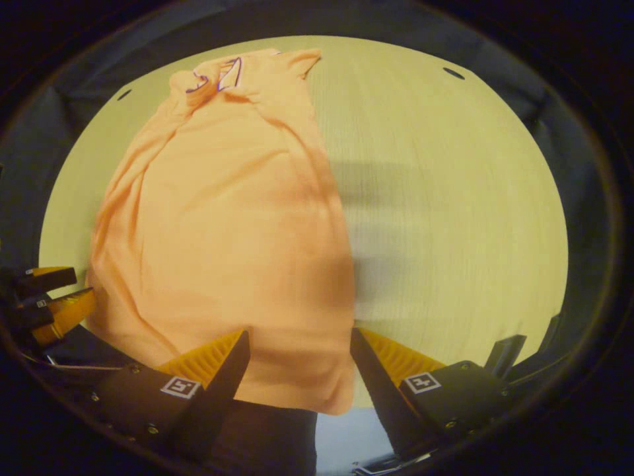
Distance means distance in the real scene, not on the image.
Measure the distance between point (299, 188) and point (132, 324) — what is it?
0.241 meters

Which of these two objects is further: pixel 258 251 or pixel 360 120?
pixel 360 120

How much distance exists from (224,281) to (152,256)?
0.289ft

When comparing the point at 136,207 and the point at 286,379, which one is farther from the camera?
the point at 136,207

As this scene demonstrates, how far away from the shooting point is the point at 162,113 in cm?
20.3

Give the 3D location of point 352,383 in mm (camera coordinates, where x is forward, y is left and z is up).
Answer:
(132, -33, -133)

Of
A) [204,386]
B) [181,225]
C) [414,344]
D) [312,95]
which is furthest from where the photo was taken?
[312,95]

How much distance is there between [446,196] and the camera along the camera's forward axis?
0.159 metres

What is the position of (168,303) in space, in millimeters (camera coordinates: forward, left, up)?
(149, 134, -67)

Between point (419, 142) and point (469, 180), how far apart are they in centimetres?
6.6

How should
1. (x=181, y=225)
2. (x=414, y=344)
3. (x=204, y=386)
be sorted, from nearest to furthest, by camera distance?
1. (x=204, y=386)
2. (x=414, y=344)
3. (x=181, y=225)

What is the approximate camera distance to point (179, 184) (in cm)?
17.2

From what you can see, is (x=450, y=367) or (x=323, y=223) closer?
(x=450, y=367)

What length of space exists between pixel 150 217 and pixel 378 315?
0.769ft

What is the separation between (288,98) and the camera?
0.189m

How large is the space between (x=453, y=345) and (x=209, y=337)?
21.0 centimetres

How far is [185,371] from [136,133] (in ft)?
1.203

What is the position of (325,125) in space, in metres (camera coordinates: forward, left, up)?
(0.182, -0.011, 0.125)

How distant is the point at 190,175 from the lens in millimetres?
174

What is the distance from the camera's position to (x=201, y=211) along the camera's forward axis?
0.542 feet

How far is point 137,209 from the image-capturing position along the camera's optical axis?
16.8cm

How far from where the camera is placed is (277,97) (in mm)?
190

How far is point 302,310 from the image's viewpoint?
0.145 meters
